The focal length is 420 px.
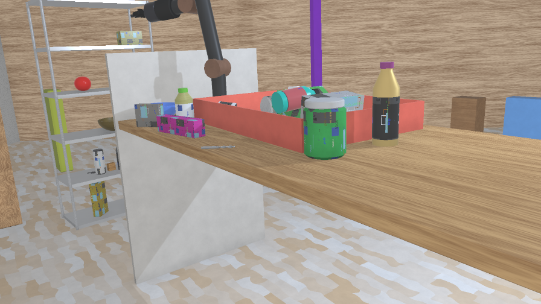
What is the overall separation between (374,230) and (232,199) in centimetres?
70.8

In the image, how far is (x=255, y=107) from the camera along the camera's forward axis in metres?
1.508

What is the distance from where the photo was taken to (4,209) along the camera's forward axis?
2.191 metres

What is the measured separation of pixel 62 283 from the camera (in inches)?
64.63

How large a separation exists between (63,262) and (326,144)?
58.94 inches

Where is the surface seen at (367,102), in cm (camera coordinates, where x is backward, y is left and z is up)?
(-125.5, -29.2, 15.0)

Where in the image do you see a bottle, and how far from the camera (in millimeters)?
(290, 98), 1110 millimeters

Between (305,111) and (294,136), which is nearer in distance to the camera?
(305,111)

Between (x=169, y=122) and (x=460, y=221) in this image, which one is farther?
(x=169, y=122)

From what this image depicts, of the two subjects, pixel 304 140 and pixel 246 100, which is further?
pixel 246 100

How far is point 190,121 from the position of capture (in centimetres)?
110.3

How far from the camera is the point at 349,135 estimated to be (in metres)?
0.966

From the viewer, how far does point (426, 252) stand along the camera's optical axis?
1764 mm

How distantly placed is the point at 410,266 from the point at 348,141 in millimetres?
922

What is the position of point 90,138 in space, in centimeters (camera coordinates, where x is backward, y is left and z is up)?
(-212.4, 92.0, 6.9)

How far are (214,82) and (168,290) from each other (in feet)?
2.592

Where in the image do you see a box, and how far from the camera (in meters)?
(181, 125), 1.137 meters

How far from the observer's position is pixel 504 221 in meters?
0.517

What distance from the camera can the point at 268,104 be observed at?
1.321 m
